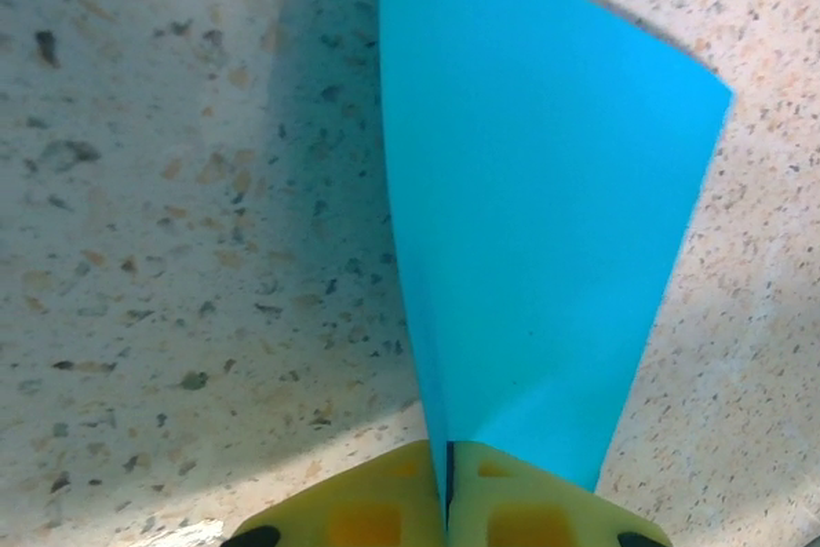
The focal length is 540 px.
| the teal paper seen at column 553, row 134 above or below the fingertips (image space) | above |
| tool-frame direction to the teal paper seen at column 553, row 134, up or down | up |
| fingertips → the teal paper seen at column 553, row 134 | 6.3 centimeters |
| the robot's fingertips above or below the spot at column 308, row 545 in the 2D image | above |
